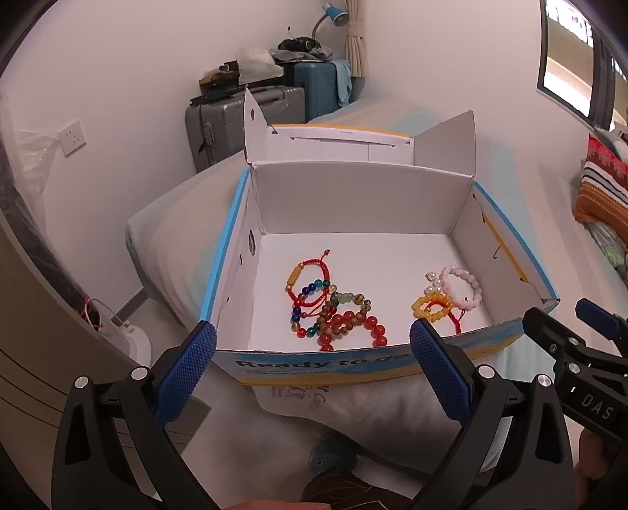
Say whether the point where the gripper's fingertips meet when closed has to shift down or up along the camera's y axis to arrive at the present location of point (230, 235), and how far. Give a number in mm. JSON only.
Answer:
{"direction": "up", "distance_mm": 55}

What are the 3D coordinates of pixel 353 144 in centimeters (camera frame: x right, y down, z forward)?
(9.4, -25.8, 49.9)

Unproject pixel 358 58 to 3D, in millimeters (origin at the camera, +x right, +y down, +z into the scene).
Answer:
(243, -1049, 929)

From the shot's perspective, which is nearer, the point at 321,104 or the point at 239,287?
the point at 239,287

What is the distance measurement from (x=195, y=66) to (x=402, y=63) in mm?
1036

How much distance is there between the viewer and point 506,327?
6.12 inches

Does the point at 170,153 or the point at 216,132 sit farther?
the point at 170,153

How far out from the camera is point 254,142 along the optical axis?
1.096 ft

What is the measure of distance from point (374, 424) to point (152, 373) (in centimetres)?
25.9

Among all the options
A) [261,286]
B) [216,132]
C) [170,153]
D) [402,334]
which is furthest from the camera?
[170,153]

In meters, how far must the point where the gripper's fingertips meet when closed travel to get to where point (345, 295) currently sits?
0.166

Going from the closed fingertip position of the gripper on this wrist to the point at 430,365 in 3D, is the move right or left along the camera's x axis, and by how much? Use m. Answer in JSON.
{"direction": "right", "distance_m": 0.048}

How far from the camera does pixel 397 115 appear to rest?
93.5cm

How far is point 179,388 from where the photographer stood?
68 millimetres

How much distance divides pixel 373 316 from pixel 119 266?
0.968 meters

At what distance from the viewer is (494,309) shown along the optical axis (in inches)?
10.45

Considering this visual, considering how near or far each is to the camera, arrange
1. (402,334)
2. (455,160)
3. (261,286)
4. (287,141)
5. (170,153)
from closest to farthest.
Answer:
(402,334) < (261,286) < (455,160) < (287,141) < (170,153)

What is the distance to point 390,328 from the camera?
10.54 inches

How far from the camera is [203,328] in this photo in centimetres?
9.5

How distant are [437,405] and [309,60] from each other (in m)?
1.251

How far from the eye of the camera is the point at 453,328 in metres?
0.264

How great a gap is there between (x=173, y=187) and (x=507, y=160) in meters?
1.463

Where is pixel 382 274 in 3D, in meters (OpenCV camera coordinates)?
(0.097, 0.023, 0.323)

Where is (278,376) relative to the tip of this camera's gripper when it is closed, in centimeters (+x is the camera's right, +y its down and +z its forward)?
(-2.8, 6.4, 5.3)

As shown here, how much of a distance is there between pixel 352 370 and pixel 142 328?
0.999m

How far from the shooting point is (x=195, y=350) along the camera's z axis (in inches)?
3.33

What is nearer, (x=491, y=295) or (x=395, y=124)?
(x=491, y=295)
